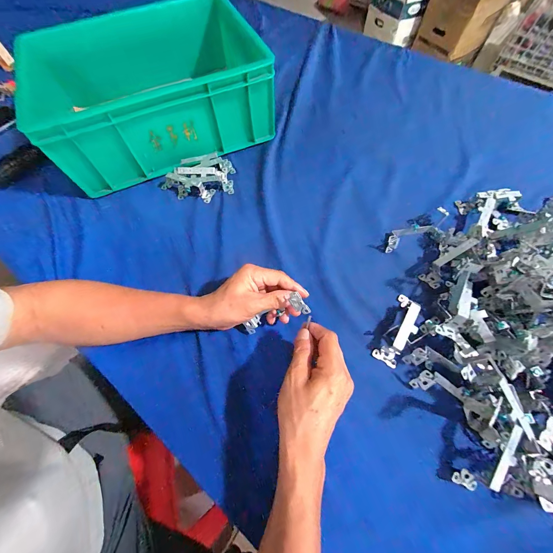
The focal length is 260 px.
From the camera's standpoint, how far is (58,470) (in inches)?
10.75

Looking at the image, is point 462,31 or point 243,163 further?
point 462,31

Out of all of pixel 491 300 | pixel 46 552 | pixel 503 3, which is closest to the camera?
pixel 46 552

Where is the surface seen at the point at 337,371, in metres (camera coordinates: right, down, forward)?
(0.062, 0.097, 0.261)

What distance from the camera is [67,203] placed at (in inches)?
18.73

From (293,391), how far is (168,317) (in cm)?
18.7

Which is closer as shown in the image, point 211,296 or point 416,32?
point 211,296

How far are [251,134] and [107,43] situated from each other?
0.33 m

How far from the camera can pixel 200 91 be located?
16.06 inches

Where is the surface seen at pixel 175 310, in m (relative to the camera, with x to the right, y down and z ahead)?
(-0.132, 0.045, 0.333)

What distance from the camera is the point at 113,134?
40.6 cm

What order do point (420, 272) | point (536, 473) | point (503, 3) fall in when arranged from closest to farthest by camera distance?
point (536, 473)
point (420, 272)
point (503, 3)

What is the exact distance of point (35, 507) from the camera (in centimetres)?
22.8

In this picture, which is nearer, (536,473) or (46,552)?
(46,552)

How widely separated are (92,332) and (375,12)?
241.1 centimetres

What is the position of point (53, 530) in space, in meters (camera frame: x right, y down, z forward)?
(-0.204, 0.232, 0.234)

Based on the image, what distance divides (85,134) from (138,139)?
7.3cm

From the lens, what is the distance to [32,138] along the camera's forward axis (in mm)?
365

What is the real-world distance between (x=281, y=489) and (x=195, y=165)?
1.621 ft

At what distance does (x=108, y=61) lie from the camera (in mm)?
527

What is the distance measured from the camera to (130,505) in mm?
393

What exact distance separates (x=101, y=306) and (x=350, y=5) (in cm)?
285.3

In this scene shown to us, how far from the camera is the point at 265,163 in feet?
1.77
